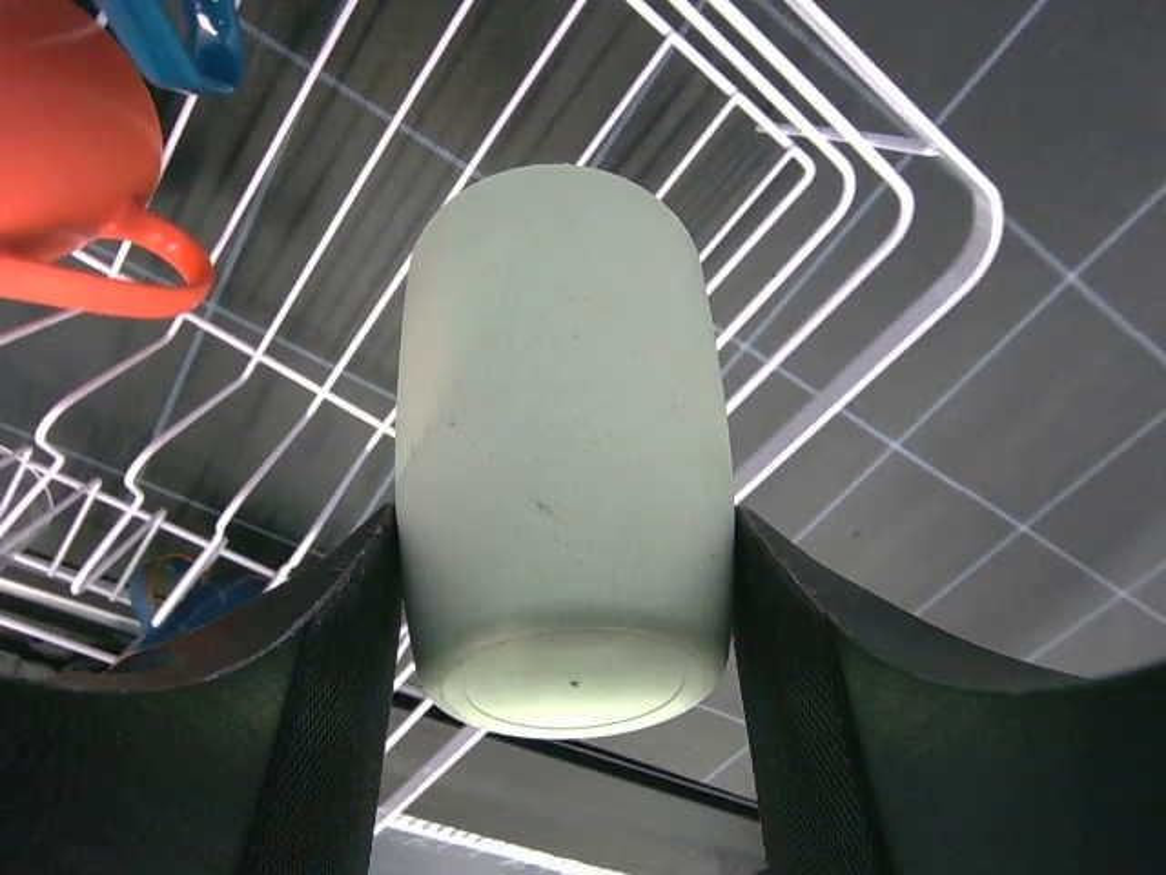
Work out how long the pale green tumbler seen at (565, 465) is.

11.1 cm

